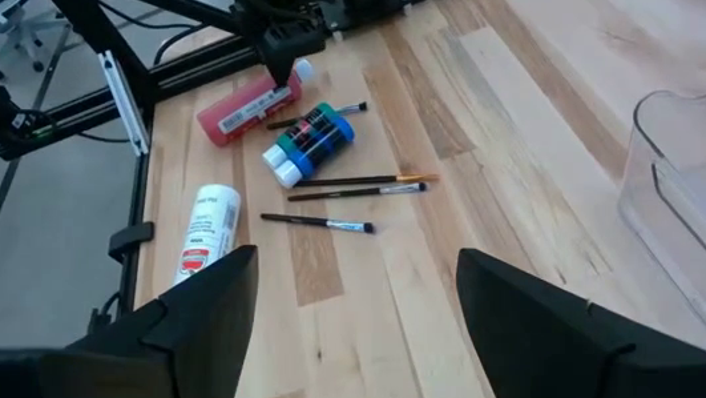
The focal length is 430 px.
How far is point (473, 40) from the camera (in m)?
0.551
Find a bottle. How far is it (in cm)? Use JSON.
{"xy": [239, 111], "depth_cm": 54.8}
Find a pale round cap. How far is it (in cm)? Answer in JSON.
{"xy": [286, 173], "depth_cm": 47.9}
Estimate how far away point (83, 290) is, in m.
1.659
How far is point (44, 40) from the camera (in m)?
3.043
